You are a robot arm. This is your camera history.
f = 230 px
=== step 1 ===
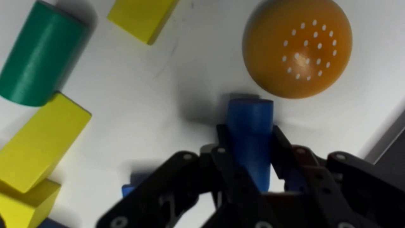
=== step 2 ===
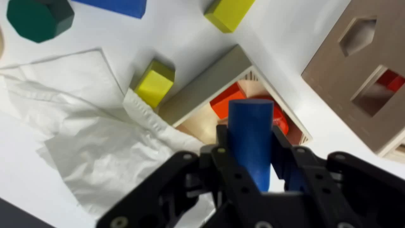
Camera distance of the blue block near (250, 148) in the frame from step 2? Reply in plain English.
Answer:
The z-distance from the camera to the blue block near (250, 148) in the frame from step 2 is 14.2cm.
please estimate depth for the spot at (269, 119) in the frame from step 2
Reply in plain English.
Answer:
The spot at (269, 119) in the frame from step 2 appears at a camera distance of 14.6cm.
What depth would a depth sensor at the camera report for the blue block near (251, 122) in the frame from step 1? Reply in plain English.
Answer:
As far as I can tell, the blue block near (251, 122) in the frame from step 1 is 14.6cm from the camera.
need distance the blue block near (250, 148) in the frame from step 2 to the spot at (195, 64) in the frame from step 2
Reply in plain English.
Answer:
The blue block near (250, 148) in the frame from step 2 and the spot at (195, 64) in the frame from step 2 sit about 17.8cm from each other.
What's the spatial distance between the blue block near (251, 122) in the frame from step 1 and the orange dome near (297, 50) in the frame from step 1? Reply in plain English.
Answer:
The segment joining the blue block near (251, 122) in the frame from step 1 and the orange dome near (297, 50) in the frame from step 1 has a length of 5.4cm.
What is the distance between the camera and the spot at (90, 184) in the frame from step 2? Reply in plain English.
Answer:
The z-distance from the camera to the spot at (90, 184) in the frame from step 2 is 25.0cm.
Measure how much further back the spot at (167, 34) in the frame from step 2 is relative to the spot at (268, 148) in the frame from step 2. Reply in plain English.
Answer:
Seen from the camera, the spot at (167, 34) in the frame from step 2 lies further off than the spot at (268, 148) in the frame from step 2 by about 12.3cm.
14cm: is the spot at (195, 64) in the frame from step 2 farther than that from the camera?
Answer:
yes
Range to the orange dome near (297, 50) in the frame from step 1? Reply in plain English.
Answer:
The range from the camera to the orange dome near (297, 50) in the frame from step 1 is 14.6cm.
